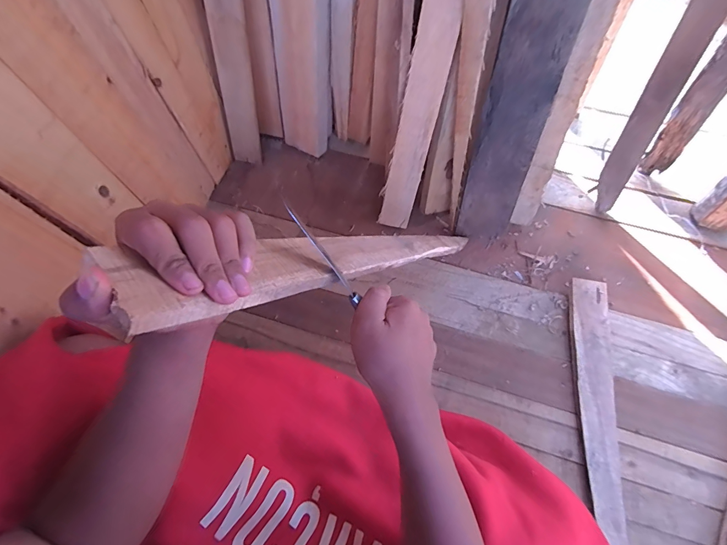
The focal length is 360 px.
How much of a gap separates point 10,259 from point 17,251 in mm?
11

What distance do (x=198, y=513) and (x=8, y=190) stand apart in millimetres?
390

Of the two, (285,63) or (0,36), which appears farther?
(285,63)

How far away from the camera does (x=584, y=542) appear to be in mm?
401

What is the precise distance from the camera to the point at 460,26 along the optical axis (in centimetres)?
49.5

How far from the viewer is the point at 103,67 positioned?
0.45 m

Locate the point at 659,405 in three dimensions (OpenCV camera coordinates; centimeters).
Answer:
(47.6, 21.5, 58.6)

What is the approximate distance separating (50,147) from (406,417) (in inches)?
19.14

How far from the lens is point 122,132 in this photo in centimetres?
49.6

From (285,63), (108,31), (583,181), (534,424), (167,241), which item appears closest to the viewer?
(167,241)

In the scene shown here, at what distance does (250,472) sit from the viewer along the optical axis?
42.2 cm

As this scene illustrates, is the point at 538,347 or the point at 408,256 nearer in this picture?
the point at 408,256

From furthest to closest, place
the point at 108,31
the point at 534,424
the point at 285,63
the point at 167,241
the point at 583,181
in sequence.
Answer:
1. the point at 583,181
2. the point at 285,63
3. the point at 534,424
4. the point at 108,31
5. the point at 167,241

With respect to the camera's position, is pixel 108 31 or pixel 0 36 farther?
pixel 108 31

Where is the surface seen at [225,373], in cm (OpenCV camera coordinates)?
(-17.7, 13.0, 46.2)

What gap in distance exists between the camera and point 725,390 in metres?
0.60

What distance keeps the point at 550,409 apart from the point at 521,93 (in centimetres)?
48.1

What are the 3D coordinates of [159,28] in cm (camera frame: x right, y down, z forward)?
(-28.9, -34.4, 52.1)

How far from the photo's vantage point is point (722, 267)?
0.70 metres

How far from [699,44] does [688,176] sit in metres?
0.35

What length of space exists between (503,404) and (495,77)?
49.0 centimetres

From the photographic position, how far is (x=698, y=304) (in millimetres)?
685

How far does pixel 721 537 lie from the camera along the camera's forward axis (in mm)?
501
